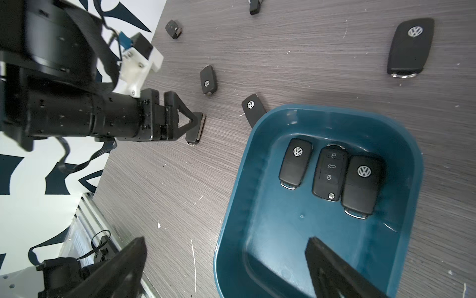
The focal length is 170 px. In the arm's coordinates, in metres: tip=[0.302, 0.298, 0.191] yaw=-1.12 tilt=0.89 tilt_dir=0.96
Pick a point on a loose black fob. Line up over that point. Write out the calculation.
Loose black fob: at (253, 108)
Going straight down, the gripper lands at: (295, 220)
Error right in the image ≈ -0.051 m
Error up in the image ≈ 0.172 m
Image right, in the arm's axes = (cos(yaw), sin(yaw)) = (cos(-1.12), sin(-1.12)) = (0.436, -0.900)
Image up, in the arm's axes = (-sin(yaw), cos(yaw)) = (0.900, 0.436)
Move = error right × image right + error up × image up = -0.051 × (0.436, -0.900) + 0.172 × (0.900, 0.436) = (0.133, 0.121) m
Goal = tip + move = (0.302, 0.298) + (0.133, 0.121) = (0.435, 0.419) m
Length of the move = √(0.133² + 0.121²) = 0.180 m
Lined up already (within 0.02 m)? 0.180 ≥ 0.02, so no
